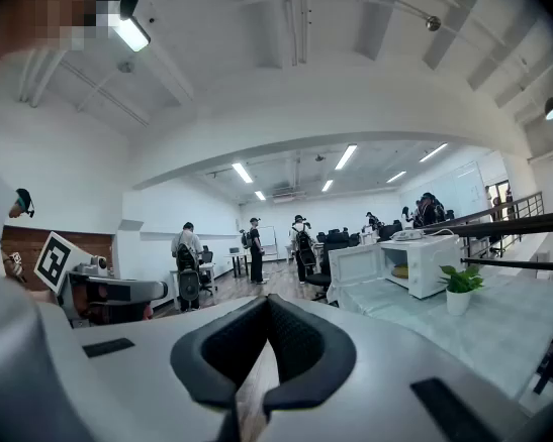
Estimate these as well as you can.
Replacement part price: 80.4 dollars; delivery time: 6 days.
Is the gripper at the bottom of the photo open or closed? The gripper is open, with a gap between its two fingers.
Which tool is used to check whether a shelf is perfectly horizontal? A spirit level
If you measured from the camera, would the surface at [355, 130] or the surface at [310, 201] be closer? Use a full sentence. Measured from the camera, the closer of the surface at [355, 130] and the surface at [310, 201] is the surface at [355, 130].
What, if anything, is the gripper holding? The gripper isn't holding anything.
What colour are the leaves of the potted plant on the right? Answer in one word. Green
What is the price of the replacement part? The replacement part costs 80.4 dollars.
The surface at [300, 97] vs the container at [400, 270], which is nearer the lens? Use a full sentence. In this photo, of the surface at [300, 97] and the container at [400, 270], the one closer to the camera is the container at [400, 270].
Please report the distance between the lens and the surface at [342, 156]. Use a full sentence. From where the picture was taken, the surface at [342, 156] is about 3.56 metres away.
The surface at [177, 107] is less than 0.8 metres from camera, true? No
